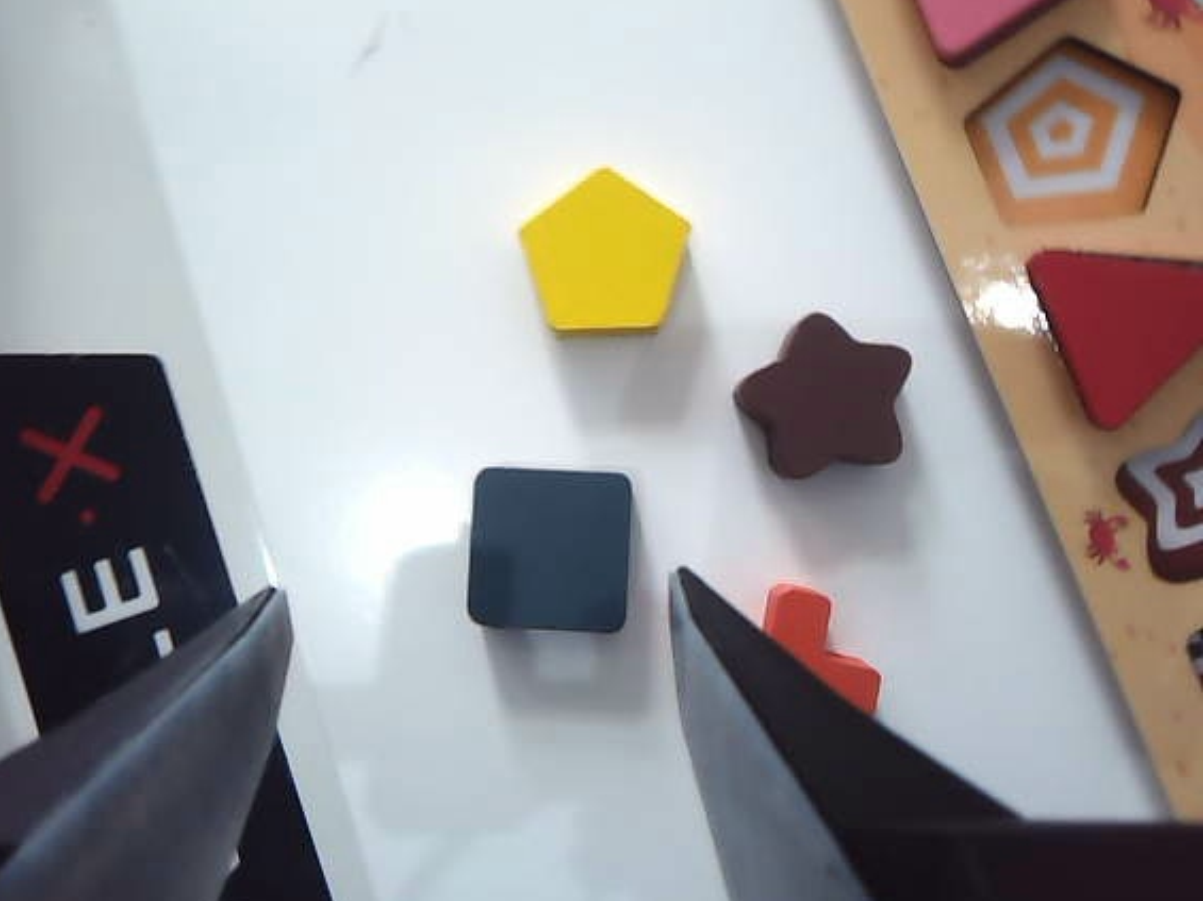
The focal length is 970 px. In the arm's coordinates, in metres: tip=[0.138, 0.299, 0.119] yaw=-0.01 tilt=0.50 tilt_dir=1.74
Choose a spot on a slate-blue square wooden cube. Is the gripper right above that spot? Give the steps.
Slate-blue square wooden cube: pixel (552, 531)
Spot straight below the gripper: (509, 573)
Error right in the image ≈ 0.008 m
Error up in the image ≈ 0.009 m
Image right, in the arm's axes = (cos(yaw), sin(yaw)) = (cos(-0.01), sin(-0.01)) = (1.000, -0.010)
Image up, in the arm's axes = (-sin(yaw), cos(yaw)) = (0.010, 1.000)
Move = error right * image right + error up * image up = 0.008 * (1.000, -0.010) + 0.009 * (0.010, 1.000) = (0.008, 0.009) m
Target = tip + move = (0.138, 0.299) + (0.008, 0.009) = (0.146, 0.308) m
Length of the move = sqrt(0.008^2 + 0.009^2) = 0.012 m
Lined up (within 0.02 m)? 0.012 < 0.02, so yes
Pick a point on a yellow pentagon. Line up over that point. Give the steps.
Yellow pentagon: pixel (603, 246)
Spot straight below the gripper: (509, 573)
Error right in the image ≈ 0.014 m
Error up in the image ≈ 0.068 m
Image right, in the arm's axes = (cos(yaw), sin(yaw)) = (cos(-0.01), sin(-0.01)) = (1.000, -0.010)
Image up, in the arm's axes = (-sin(yaw), cos(yaw)) = (0.010, 1.000)
Move = error right * image right + error up * image up = 0.014 * (1.000, -0.010) + 0.068 * (0.010, 1.000) = (0.015, 0.068) m
Target = tip + move = (0.138, 0.299) + (0.015, 0.068) = (0.153, 0.367) m
Length of the move = sqrt(0.015^2 + 0.068^2) = 0.070 m
Already lined up (within 0.02 m)? 0.070 >= 0.02, so no
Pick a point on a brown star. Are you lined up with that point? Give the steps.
Brown star: pixel (822, 403)
Spot straight below the gripper: (509, 573)
Error right in the image ≈ 0.060 m
Error up in the image ≈ 0.039 m
Image right, in the arm's axes = (cos(yaw), sin(yaw)) = (cos(-0.01), sin(-0.01)) = (1.000, -0.010)
Image up, in the arm's axes = (-sin(yaw), cos(yaw)) = (0.010, 1.000)
Move = error right * image right + error up * image up = 0.060 * (1.000, -0.010) + 0.039 * (0.010, 1.000) = (0.060, 0.038) m
Target = tip + move = (0.138, 0.299) + (0.060, 0.038) = (0.198, 0.337) m
Length of the move = sqrt(0.060^2 + 0.038^2) = 0.071 m
Lined up (within 0.02 m)? 0.071 >= 0.02, so no
